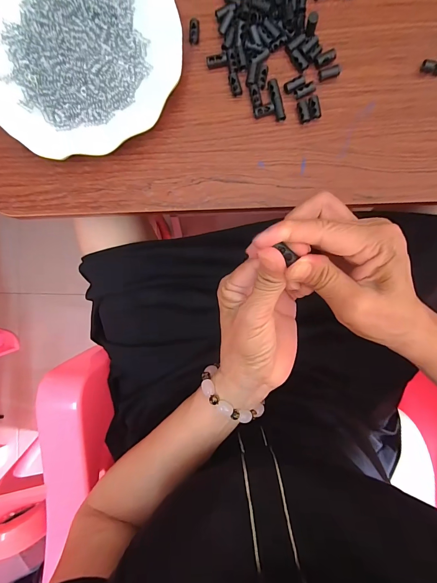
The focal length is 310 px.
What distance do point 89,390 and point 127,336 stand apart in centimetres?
7.4

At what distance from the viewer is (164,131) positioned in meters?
0.298

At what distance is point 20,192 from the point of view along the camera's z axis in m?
0.305

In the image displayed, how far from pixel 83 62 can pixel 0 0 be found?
9.0cm

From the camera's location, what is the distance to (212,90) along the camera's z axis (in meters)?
0.298

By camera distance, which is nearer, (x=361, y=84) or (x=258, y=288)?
(x=258, y=288)

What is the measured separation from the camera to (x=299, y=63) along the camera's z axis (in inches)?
11.28

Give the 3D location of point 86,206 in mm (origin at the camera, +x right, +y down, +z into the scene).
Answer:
(-126, -81, 299)

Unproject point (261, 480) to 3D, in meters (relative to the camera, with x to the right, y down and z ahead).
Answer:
(0.031, 0.135, 0.225)

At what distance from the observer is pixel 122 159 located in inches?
11.79

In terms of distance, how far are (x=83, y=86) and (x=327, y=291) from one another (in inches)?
11.03

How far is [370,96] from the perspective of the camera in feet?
0.958

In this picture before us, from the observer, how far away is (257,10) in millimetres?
279

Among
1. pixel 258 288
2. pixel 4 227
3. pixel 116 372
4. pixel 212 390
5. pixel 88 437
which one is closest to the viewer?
pixel 258 288

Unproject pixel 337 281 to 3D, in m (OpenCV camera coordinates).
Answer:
(0.079, -0.007, 0.208)

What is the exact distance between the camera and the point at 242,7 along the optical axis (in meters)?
0.281

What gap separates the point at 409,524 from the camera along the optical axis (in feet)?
0.646

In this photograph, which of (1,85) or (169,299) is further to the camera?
(169,299)

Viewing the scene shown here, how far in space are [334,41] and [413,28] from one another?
76 mm

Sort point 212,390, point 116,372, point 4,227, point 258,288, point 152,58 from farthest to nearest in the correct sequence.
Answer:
point 4,227 → point 116,372 → point 152,58 → point 212,390 → point 258,288

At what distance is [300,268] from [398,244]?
0.061 meters

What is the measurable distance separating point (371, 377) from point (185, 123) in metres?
0.362

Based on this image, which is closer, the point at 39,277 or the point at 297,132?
the point at 297,132
